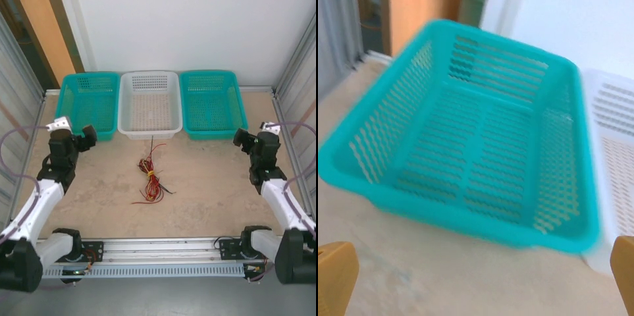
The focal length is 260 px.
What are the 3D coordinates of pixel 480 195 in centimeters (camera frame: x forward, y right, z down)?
(34.7, 0.7, 5.1)

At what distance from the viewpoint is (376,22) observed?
189.2cm

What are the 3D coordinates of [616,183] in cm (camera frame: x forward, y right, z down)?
(41.4, 23.0, 4.1)

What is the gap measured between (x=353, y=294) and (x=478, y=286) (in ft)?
0.417

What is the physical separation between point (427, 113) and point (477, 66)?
132mm

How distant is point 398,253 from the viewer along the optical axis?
0.283 m

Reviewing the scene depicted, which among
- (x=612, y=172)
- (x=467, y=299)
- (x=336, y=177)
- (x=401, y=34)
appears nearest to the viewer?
(x=336, y=177)

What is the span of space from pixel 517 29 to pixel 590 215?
15.84 inches

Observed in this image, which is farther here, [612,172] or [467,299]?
[612,172]

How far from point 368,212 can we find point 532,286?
209 millimetres

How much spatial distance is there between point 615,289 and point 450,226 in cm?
21.6

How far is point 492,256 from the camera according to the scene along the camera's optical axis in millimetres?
303

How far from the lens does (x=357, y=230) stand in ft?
0.953

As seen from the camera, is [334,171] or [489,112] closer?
[334,171]

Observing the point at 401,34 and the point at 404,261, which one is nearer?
the point at 404,261

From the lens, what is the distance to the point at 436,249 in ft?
0.970

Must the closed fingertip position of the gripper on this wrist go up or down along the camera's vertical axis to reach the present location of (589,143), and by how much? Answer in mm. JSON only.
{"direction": "up", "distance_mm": 52}

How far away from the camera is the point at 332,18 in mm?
450

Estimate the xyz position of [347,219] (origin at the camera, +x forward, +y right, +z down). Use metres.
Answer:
(0.295, -0.147, 0.071)

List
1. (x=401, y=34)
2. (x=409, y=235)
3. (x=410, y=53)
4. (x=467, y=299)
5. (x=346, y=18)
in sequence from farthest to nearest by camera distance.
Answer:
(x=401, y=34) → (x=346, y=18) → (x=410, y=53) → (x=409, y=235) → (x=467, y=299)

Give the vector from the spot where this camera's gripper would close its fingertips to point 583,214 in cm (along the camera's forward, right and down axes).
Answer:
(15.3, 10.2, 2.1)

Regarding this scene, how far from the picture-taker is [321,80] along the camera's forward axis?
1.573ft

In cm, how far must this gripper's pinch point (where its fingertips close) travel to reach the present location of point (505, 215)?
24.8

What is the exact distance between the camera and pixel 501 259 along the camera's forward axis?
30.4 centimetres

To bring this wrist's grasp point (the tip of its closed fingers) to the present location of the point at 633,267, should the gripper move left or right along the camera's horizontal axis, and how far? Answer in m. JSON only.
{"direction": "right", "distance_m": 0.048}

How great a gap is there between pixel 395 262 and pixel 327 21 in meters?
0.423

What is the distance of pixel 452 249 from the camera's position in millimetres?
299
